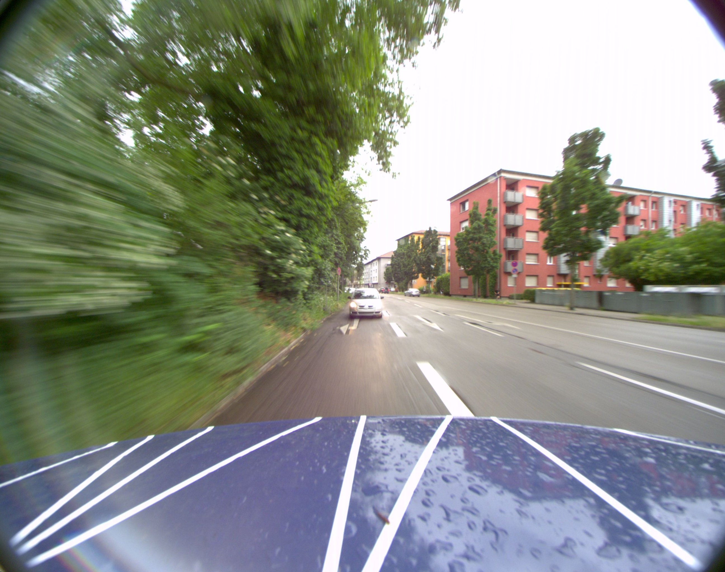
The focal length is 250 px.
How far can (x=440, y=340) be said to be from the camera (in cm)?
837

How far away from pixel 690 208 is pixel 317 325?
5954 centimetres

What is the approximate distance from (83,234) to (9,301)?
2.33ft

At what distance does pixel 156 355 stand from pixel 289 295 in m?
6.26

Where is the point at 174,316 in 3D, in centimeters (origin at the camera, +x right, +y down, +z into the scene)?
(-230, 33, 309)

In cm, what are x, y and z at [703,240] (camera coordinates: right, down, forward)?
(2499, -353, 1874)

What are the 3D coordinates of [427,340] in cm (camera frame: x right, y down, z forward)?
(209, 171, 843)

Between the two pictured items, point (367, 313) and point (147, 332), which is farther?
point (367, 313)

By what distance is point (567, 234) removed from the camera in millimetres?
15489

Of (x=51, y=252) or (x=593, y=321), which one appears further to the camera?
(x=593, y=321)

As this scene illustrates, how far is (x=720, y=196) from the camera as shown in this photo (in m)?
9.29

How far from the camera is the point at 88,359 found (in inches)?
91.9

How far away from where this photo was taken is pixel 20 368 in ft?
7.92

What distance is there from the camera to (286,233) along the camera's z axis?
8067mm

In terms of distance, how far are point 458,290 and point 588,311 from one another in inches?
820

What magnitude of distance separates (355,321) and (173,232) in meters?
8.89

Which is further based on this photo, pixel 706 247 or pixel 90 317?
pixel 706 247

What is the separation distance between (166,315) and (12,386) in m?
1.17

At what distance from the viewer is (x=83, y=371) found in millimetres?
2227

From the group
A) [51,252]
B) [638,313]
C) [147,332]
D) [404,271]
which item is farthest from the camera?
[404,271]

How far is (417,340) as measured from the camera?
8.51 meters

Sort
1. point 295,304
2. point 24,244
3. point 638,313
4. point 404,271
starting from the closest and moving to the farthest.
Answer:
point 24,244 → point 295,304 → point 638,313 → point 404,271

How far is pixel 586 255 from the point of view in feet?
54.1
